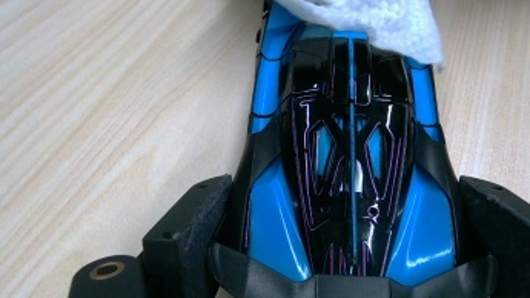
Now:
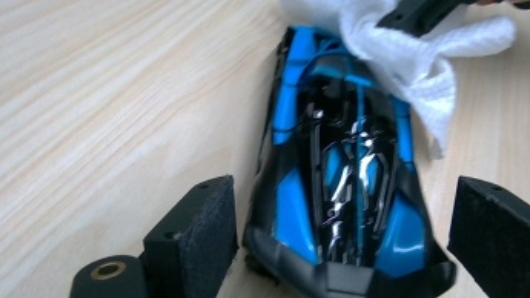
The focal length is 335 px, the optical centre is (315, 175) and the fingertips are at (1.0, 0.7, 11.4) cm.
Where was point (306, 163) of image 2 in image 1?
[289, 151]
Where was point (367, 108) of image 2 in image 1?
[363, 67]
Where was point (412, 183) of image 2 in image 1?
[435, 153]
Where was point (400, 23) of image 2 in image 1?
out of view
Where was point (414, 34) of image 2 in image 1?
out of view
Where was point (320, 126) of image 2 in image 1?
[306, 103]
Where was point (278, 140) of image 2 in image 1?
[258, 128]
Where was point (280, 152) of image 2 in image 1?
[255, 143]
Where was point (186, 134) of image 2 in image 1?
[171, 137]
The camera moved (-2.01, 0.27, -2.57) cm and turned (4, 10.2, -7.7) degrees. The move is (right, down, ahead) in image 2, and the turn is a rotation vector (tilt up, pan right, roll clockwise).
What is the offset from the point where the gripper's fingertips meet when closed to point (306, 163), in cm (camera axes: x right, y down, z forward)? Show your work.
Match in image 1: (289, 151)
Lens distortion: small
Without the rotation = (289, 151) rotated by (-4, -10.2, 7.7) degrees = (230, 167)
Shift in x = 230 - 306 = -76 px
Pixels from centre = 230 - 315 = -85 px
Depth = (focal length * move right - pixels from centre * move ahead) / shift = (335 * (-2.01) - (-85) * (-2.57)) / (-76) = (-673.35 - 218.45) / (-76) = -891.8 / (-76) = 11.7 cm
Right of the camera = (x - centre x) * depth / focal length = (306 - 315) * 11.7 / 335 = -0.3 cm
Down from the camera = (y - centre y) * depth / focal length = (163 - 175) * 11.7 / 335 = -0.4 cm
Offset = (right, down, depth) - fingertips = (-0.3, -0.4, 11.7) - (1.0, 0.7, 11.4) = (-1.3, -1.1, 0.3) cm
Would closing now pinch that exact spot? maybe
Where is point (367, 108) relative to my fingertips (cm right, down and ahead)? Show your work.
Match in image 1: (363, 67)
Lens distortion: small
Without the rotation = (363, 67) rotated by (-4, -10.2, 7.7) degrees = (315, 97)
Shift in x = 315 - 367 = -52 px
Pixels from centre = 315 - 315 = 0 px
Depth = (focal length * move right - pixels from centre * move ahead) / shift = (335 * (-2.01) - 0 * (-2.57)) / (-52) = (-673.35 - 0) / (-52) = -673.35 / (-52) = 12.9 cm
Right of the camera = (x - centre x) * depth / focal length = (367 - 315) * 12.9 / 335 = 2.0 cm
Down from the camera = (y - centre y) * depth / focal length = (108 - 175) * 12.9 / 335 = -2.6 cm
Offset = (right, down, depth) - fingertips = (2.0, -2.6, 12.9) - (1.0, 0.7, 11.4) = (1.0, -3.3, 1.5) cm
Would closing now pinch that exact spot? no
